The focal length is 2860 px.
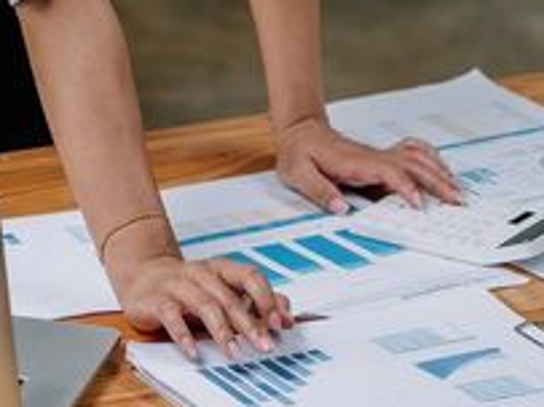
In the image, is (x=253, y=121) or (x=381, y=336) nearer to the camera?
(x=381, y=336)

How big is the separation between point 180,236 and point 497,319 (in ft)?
1.08

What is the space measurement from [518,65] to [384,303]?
3.02 meters

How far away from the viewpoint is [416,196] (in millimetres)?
2318

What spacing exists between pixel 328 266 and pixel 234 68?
2964 millimetres

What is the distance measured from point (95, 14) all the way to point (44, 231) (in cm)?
26

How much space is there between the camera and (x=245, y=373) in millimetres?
1971

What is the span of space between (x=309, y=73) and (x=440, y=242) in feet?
0.90

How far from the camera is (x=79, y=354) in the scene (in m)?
2.00

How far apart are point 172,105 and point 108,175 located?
9.42 feet

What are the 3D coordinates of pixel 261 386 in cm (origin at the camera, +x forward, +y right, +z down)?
(194, -1, 13)

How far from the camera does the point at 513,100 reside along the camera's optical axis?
259 centimetres

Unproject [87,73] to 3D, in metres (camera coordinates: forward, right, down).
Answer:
(2.07, -0.13, -0.09)

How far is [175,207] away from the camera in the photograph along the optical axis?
2353mm

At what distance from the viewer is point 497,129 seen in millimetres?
2511

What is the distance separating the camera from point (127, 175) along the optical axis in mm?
2078

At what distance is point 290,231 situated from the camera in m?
2.29

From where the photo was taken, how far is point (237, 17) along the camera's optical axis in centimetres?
541

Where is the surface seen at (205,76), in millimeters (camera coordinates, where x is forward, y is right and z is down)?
(5096, -119, -227)
